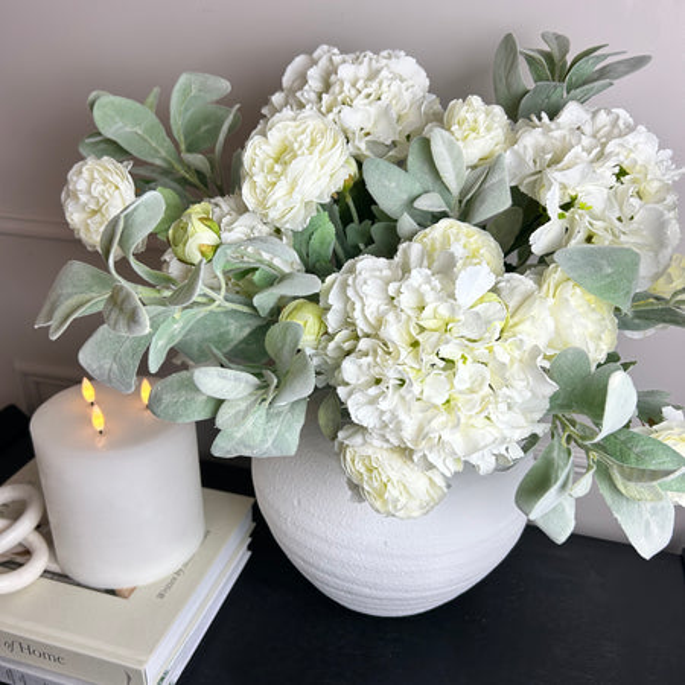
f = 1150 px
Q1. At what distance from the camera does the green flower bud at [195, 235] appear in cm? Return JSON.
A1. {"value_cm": 92.1}

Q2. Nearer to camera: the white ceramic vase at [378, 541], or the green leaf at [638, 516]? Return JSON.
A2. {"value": "green leaf"}

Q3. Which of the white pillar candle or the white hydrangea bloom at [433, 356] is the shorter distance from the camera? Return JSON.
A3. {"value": "white hydrangea bloom"}

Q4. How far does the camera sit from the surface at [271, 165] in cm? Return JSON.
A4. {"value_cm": 92.2}

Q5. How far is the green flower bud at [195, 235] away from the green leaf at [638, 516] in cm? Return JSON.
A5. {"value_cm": 41.2}

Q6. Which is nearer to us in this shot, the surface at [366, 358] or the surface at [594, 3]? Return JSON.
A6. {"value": "surface at [366, 358]"}

